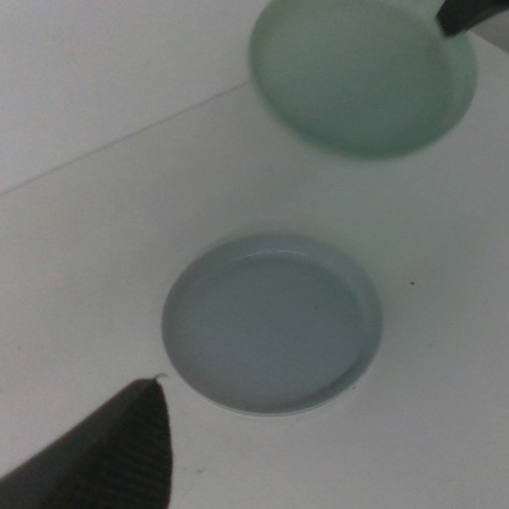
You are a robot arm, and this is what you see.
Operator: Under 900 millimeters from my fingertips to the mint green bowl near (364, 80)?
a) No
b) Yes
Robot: b)
